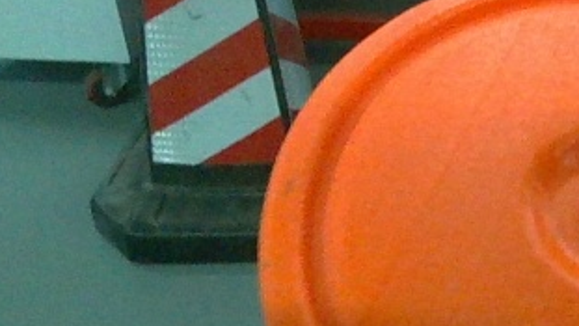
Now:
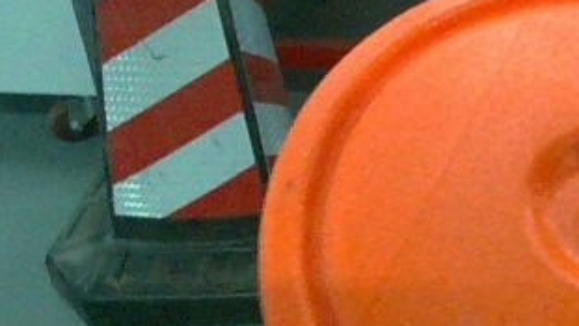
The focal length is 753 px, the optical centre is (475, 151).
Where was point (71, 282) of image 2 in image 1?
[114, 221]
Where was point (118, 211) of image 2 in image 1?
[156, 158]
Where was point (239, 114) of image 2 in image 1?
[266, 70]
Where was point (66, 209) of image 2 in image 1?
[103, 164]
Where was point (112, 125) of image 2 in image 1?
[152, 79]
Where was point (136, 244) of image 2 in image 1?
[172, 189]
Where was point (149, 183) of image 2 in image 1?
[185, 133]
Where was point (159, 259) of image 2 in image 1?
[192, 202]
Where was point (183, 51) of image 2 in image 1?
[217, 11]
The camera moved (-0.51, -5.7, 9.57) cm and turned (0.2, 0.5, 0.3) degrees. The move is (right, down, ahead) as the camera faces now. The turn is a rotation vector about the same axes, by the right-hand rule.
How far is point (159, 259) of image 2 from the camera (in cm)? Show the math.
Match in image 1: (192, 202)
Lens distortion: small
Without the rotation = (192, 202) rotated by (-0.2, -0.5, -0.3) degrees = (185, 206)
Parallax in y = 206 − 259 = -53 px
Pixels from centre = 206 − 151 = 55 px
Depth = (focal length × move down − pixels from centre × move ahead) ÷ parallax = (753 × (-5.7) − 55 × 9.57) ÷ (-53) = (-4292.1 − 526.35) ÷ (-53) = -4818.45 ÷ (-53) = 90.9 cm
